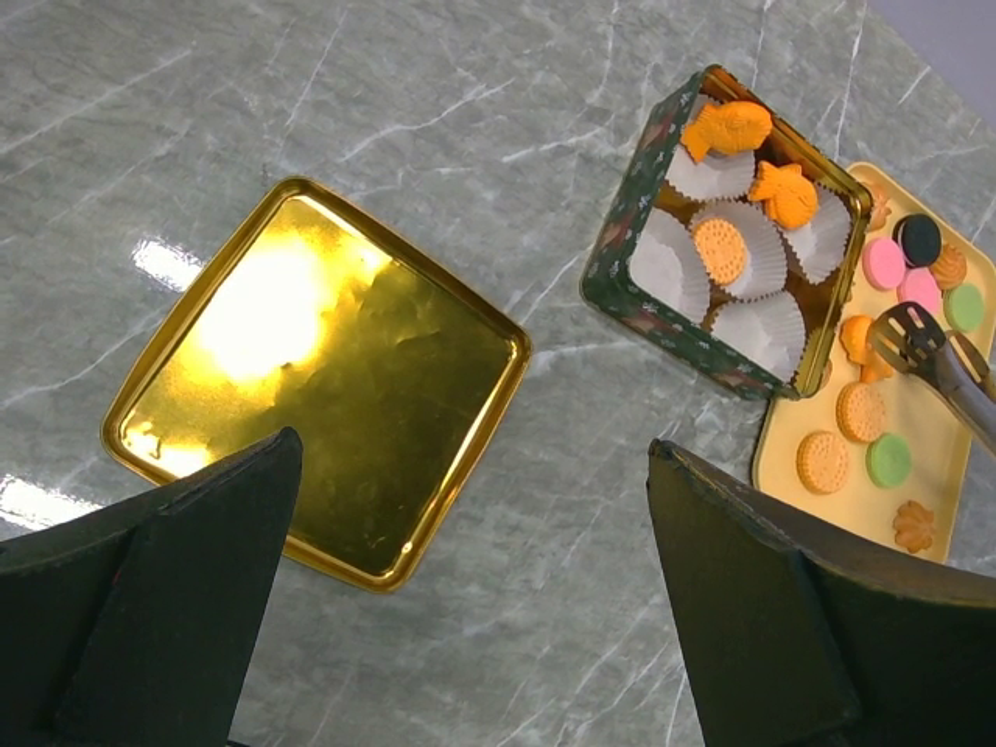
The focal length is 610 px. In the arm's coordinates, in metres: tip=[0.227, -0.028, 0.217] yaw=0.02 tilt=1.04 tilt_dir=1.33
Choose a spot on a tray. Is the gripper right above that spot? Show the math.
Tray: pixel (319, 326)
Spot straight below the gripper: (336, 441)
Error right in the image: about -0.013 m
Error up in the image: about 0.064 m
Image right, in the arm's axes = (cos(yaw), sin(yaw)) = (cos(0.02), sin(0.02)) = (1.000, 0.020)
Image up, in the arm's axes = (-sin(yaw), cos(yaw)) = (-0.020, 1.000)
Move = error right * image right + error up * image up = -0.013 * (1.000, 0.020) + 0.064 * (-0.020, 1.000) = (-0.014, 0.064) m
Target = tip + move = (0.227, -0.028) + (-0.014, 0.064) = (0.213, 0.036) m
Length of the move = sqrt((-0.014)^2 + 0.064^2) = 0.066 m
Lined up (within 0.02 m)? 0.066 >= 0.02, so no
